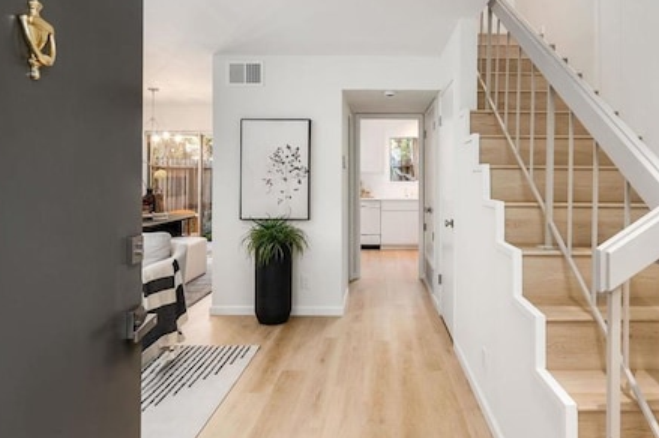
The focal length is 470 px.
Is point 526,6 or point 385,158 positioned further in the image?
point 385,158

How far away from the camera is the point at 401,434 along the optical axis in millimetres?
2242

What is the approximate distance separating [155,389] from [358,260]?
345 centimetres

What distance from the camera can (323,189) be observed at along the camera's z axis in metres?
4.29

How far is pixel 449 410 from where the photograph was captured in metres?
2.45

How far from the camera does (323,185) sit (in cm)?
428

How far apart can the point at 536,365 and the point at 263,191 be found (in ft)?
10.3

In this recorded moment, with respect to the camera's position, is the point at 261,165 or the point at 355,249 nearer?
the point at 261,165

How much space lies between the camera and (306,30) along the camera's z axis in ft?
11.5

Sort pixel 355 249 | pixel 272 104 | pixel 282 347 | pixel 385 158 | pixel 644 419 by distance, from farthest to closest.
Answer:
pixel 385 158 → pixel 355 249 → pixel 272 104 → pixel 282 347 → pixel 644 419

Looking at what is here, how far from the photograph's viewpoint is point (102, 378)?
3.55ft

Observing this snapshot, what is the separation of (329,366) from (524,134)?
1965 mm

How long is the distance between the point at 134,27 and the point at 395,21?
2375 mm

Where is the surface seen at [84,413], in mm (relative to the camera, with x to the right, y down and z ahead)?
(-482, 388, 1015)

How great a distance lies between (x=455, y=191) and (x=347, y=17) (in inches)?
55.2

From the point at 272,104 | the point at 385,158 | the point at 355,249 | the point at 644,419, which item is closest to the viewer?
the point at 644,419

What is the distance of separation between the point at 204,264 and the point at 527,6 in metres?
4.99

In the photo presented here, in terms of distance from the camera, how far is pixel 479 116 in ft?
9.40

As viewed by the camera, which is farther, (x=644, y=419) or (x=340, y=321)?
(x=340, y=321)

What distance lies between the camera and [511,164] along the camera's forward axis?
259 cm

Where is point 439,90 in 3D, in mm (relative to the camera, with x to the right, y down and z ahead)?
(990, -1151, 4071)

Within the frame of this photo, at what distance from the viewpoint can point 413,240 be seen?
8.69m

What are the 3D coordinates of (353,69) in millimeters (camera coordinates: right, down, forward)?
(229, -1343, 4169)
